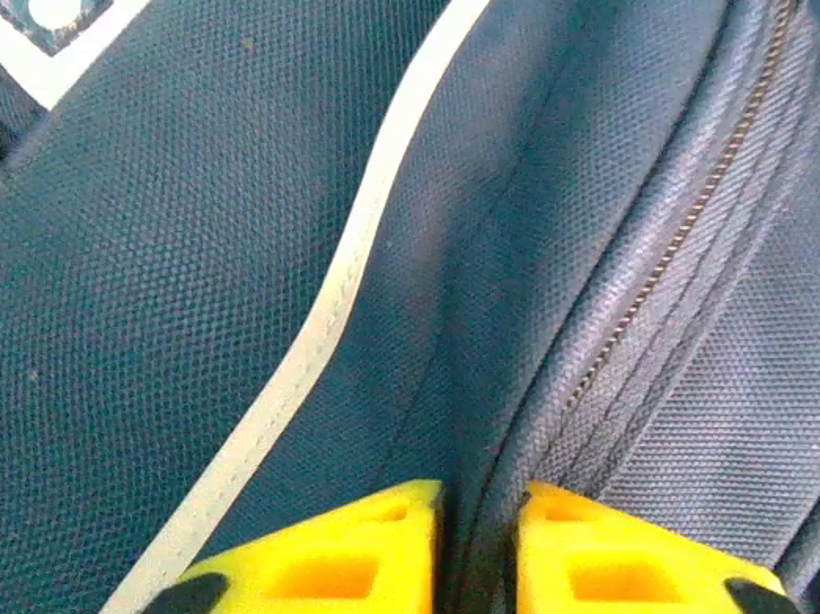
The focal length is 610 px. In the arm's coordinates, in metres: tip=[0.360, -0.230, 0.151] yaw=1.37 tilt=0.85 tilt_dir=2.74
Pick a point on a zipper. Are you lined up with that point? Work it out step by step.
Zipper: at (680, 211)
Spot straight below the gripper: (474, 512)
Offset right in the picture ≈ 0.021 m
Offset up in the picture ≈ 0.038 m
Picture right, in the arm's axes = (cos(yaw), sin(yaw)) = (cos(1.37), sin(1.37)) = (0.199, 0.980)
Picture up, in the arm's axes = (-sin(yaw), cos(yaw)) = (-0.980, 0.199)
Move = offset right × picture right + offset up × picture up = 0.021 × (0.199, 0.980) + 0.038 × (-0.980, 0.199) = (-0.033, 0.028) m
New position = tip + move = (0.360, -0.230) + (-0.033, 0.028) = (0.327, -0.202) m
Length of the move = √((-0.033)² + 0.028²) = 0.043 m
Lined up (within 0.02 m)? 0.043 ≥ 0.02, so no
